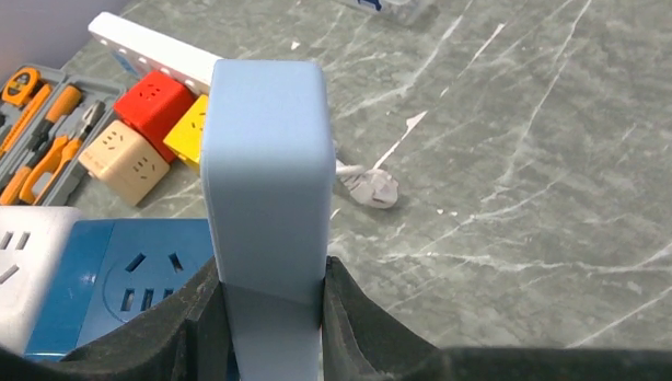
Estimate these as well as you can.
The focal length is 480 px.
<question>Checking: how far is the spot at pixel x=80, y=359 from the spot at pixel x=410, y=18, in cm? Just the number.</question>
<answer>46.5</answer>
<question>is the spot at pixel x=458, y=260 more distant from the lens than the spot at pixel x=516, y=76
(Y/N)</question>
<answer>N</answer>
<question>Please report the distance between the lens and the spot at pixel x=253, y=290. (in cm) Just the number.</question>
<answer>11.7</answer>
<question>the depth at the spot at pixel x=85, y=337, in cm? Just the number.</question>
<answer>13.5</answer>
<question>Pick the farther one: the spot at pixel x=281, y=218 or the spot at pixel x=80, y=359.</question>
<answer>spot at pixel x=281, y=218</answer>
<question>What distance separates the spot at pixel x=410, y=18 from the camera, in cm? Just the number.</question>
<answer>47.7</answer>
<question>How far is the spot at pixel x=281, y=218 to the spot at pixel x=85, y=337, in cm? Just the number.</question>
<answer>8.1</answer>
